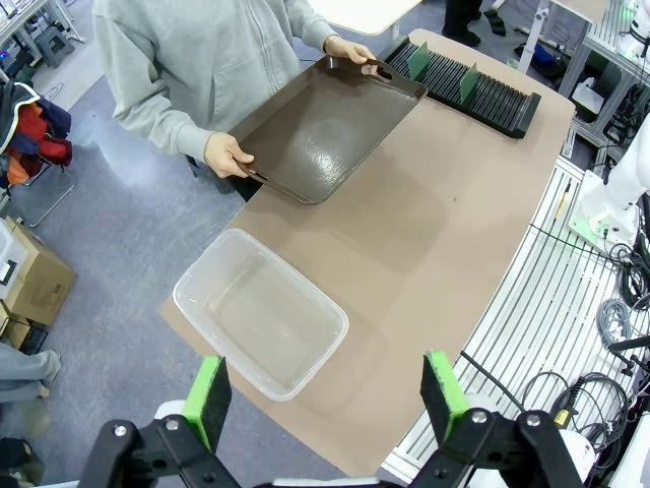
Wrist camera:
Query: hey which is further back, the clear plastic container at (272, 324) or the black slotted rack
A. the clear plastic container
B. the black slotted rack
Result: B.
